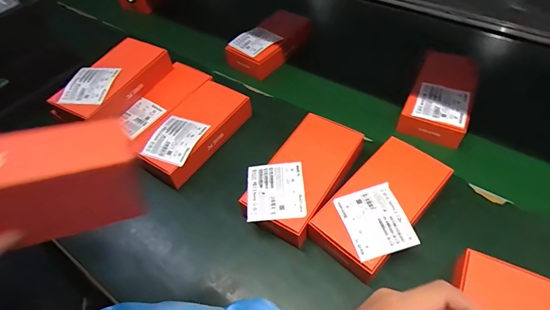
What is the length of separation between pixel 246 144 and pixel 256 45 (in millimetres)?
266

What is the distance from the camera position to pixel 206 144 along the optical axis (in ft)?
1.72

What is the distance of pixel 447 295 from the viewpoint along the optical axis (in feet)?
0.91

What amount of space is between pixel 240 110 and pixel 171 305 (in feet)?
1.03

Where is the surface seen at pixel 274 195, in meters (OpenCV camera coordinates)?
(0.000, 0.052, 0.429)

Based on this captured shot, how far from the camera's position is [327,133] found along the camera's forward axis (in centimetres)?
51.0

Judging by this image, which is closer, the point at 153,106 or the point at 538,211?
the point at 538,211

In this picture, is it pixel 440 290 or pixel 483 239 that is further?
pixel 483 239

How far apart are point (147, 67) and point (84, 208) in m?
0.44

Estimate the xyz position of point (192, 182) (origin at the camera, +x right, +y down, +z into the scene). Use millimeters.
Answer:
(-126, 42, 516)

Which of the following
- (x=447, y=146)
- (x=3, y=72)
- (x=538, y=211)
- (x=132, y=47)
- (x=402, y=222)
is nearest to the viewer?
(x=402, y=222)

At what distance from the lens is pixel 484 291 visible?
1.120 ft

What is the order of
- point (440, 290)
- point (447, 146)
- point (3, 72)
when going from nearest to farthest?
point (440, 290) < point (447, 146) < point (3, 72)

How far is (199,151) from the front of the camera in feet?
1.71

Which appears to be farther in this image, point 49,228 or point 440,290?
point 440,290

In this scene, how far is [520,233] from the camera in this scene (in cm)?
42.0

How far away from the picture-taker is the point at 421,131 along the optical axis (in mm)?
503

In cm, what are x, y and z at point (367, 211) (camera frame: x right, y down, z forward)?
(11.0, 6.7, 40.2)

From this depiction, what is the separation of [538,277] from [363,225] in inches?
7.01

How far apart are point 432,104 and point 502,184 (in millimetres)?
147

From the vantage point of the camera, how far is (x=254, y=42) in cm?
72.6

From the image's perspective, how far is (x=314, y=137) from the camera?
1.649 ft

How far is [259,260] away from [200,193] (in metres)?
0.13
